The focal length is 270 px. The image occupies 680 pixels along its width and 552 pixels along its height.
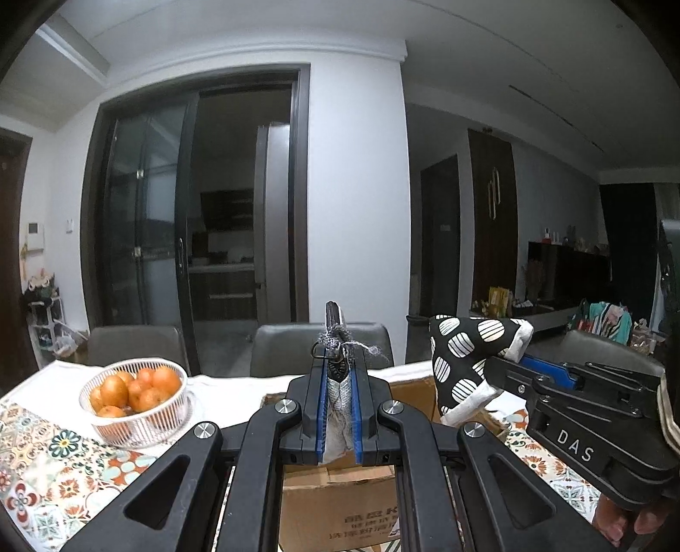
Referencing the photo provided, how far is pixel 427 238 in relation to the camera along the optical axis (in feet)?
11.419

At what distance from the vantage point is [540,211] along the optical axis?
251.9 centimetres

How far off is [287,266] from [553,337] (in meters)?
3.027

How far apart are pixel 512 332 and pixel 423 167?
3809mm

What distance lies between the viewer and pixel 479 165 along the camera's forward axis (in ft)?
7.621

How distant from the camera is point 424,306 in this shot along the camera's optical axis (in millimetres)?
3588

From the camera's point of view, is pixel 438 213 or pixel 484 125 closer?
pixel 484 125

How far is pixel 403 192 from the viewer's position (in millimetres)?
1454

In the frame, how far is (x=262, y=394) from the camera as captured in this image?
52.6 cm

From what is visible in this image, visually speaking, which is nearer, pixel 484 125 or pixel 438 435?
pixel 438 435

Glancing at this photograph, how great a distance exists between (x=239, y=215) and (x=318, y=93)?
1651 millimetres

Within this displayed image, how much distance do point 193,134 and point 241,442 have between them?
1.781 meters

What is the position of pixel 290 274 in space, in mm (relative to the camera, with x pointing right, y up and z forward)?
(-282, 11, 1493)

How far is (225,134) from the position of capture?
6.936ft

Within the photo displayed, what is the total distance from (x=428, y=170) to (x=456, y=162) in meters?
0.702

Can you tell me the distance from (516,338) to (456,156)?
3.082 meters

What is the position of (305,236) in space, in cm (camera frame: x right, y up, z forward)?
(-18.5, 20.9, 139.2)

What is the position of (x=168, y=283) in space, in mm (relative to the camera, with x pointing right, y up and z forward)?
(-1056, -33, 1389)

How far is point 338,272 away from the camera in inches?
56.75

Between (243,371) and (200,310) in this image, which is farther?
(200,310)

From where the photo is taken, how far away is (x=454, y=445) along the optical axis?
2.49 inches

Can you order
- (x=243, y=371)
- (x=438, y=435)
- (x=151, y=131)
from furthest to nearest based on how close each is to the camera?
(x=243, y=371) → (x=151, y=131) → (x=438, y=435)

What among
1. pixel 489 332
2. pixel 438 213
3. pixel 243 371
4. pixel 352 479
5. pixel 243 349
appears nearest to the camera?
pixel 489 332
